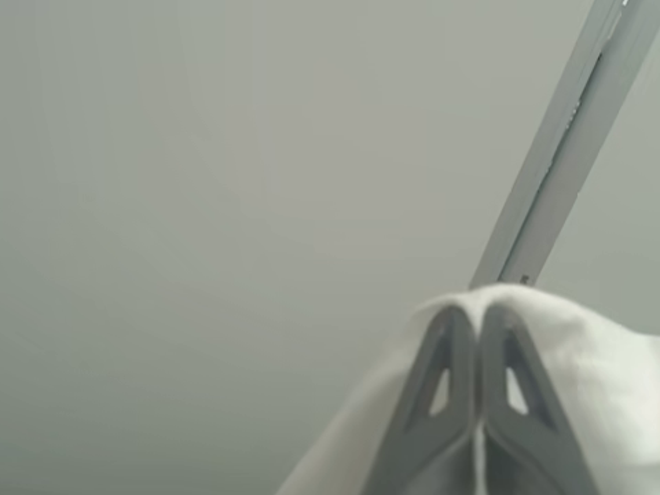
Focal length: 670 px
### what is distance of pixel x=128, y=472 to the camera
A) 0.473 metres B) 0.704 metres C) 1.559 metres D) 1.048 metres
B)

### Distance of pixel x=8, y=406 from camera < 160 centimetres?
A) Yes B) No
A)

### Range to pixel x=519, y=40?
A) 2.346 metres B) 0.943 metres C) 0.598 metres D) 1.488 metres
C)

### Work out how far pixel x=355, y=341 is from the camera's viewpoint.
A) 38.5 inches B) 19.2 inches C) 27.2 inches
C)

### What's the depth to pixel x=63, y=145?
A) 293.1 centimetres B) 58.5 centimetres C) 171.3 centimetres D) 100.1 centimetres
B)

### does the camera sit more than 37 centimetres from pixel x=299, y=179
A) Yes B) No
A)

